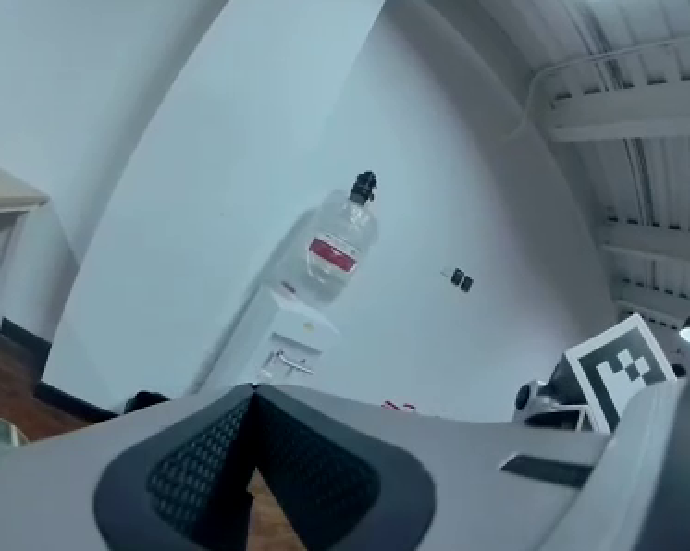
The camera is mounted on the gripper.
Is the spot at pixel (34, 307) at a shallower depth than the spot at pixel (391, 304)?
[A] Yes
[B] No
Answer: [A] Yes
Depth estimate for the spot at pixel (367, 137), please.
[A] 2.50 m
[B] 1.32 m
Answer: [B] 1.32 m
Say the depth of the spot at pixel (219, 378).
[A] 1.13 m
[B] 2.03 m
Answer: [A] 1.13 m
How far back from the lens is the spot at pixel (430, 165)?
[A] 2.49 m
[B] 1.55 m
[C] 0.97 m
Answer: [B] 1.55 m
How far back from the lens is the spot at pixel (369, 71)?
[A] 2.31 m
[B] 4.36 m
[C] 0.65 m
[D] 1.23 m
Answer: [D] 1.23 m
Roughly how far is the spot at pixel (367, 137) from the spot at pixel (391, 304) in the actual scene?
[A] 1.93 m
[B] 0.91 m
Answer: [B] 0.91 m
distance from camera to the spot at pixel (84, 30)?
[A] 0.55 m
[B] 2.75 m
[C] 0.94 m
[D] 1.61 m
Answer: [A] 0.55 m
